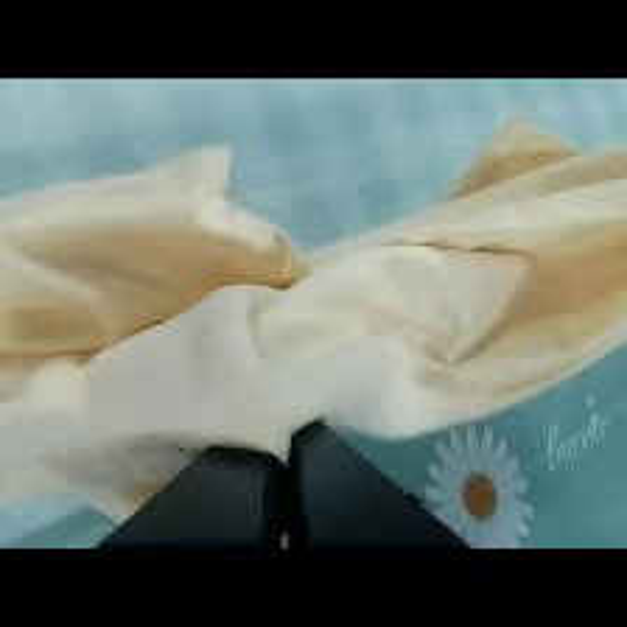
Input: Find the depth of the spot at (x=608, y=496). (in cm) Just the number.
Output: 65.3
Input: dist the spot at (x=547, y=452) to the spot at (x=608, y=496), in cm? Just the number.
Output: 8.6
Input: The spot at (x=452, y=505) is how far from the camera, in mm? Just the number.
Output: 571
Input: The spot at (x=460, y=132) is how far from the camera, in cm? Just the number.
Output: 66.0
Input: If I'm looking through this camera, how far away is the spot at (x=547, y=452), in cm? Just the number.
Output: 63.0
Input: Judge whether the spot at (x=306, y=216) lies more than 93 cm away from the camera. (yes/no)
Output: no
